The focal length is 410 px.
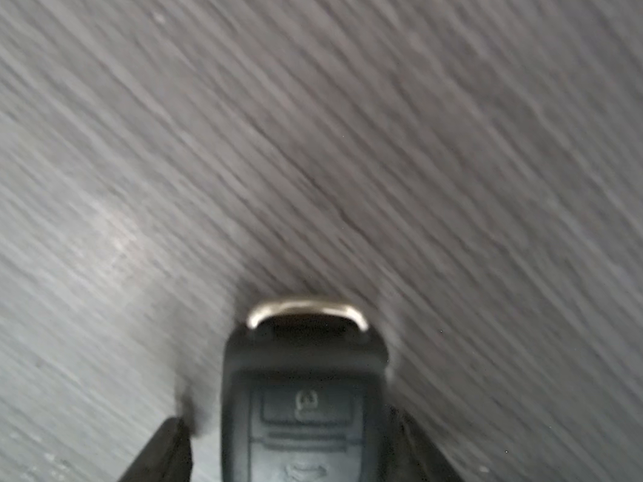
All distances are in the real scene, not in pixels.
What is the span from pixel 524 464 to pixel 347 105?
0.088 meters

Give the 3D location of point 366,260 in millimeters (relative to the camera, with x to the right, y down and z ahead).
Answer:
(8, 3, 81)

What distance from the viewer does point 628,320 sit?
0.088 metres

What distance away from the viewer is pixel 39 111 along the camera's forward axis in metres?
0.067

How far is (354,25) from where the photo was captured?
6.5 centimetres

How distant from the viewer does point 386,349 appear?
0.281 ft

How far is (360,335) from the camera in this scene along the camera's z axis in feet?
0.274

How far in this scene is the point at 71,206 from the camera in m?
0.074

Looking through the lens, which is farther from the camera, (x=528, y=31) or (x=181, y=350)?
(x=181, y=350)

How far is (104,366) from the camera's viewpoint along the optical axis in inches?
3.52

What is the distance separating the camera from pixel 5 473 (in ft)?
0.334

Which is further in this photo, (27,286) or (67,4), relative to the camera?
(27,286)

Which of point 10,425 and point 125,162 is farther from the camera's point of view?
point 10,425

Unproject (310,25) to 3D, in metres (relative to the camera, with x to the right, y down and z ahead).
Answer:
(-0.002, -0.033, 0.064)

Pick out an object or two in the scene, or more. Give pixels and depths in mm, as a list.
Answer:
- black car key (304, 455): 77 mm

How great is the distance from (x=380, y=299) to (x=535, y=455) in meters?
0.053

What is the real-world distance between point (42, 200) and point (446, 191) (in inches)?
3.01

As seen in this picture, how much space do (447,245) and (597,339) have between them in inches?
1.47
